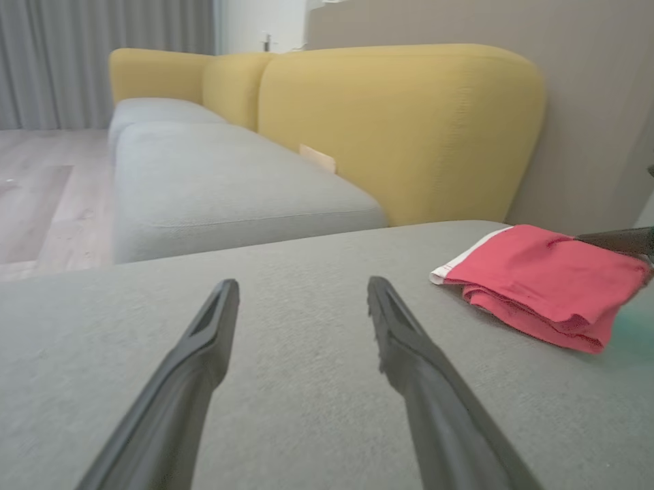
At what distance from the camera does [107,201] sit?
4.797ft

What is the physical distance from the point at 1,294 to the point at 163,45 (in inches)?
142.97

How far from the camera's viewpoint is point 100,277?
317 millimetres

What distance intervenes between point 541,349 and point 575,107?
2.310ft

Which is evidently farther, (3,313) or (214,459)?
(3,313)

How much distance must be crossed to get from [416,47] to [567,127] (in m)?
0.387

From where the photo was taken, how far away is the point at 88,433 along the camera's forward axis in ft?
0.556

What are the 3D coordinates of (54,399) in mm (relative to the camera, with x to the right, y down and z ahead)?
(-169, 96, 184)

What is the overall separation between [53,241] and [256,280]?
45.96 inches

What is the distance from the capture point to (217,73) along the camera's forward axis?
2.046 meters

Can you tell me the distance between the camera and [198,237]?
0.559 metres

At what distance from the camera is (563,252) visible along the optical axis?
0.339 m

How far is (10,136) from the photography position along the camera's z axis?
2.418 metres

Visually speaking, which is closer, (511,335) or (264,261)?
(511,335)

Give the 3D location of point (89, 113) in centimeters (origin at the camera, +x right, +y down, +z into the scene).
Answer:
(-224.3, -125.0, 297.1)

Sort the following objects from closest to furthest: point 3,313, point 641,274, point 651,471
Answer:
1. point 651,471
2. point 3,313
3. point 641,274

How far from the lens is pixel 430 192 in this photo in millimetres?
752

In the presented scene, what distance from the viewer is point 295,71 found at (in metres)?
1.226

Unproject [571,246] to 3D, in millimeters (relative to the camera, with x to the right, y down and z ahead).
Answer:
(242, 1, 343)

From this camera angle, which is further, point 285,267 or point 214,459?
point 285,267

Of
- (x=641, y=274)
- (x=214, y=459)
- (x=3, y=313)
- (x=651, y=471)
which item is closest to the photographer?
(x=214, y=459)

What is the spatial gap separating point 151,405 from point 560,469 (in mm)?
253

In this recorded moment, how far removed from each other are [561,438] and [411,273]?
7.99 inches
